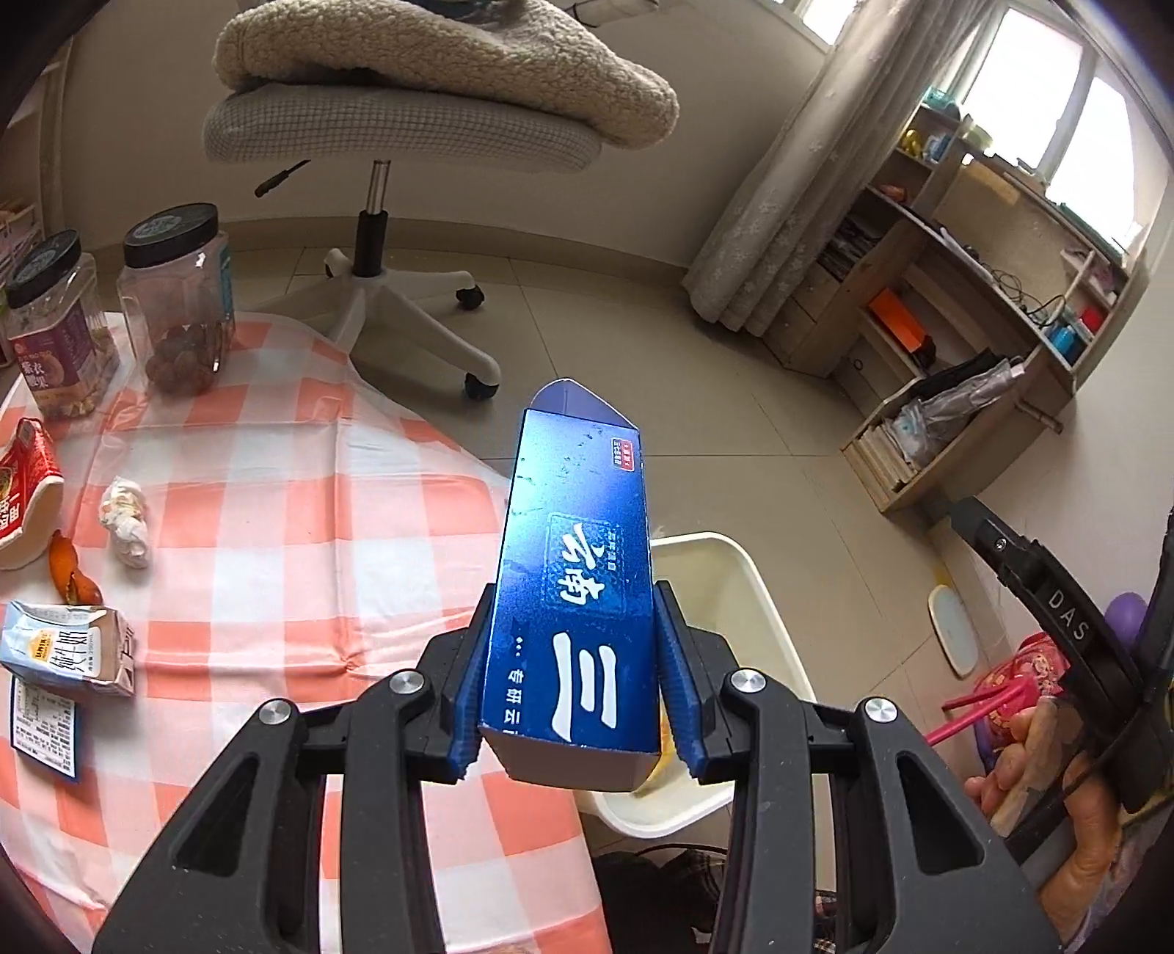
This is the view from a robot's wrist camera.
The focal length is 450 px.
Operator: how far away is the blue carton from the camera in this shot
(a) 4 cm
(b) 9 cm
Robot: (b)
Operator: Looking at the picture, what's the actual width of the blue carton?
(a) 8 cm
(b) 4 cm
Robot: (b)
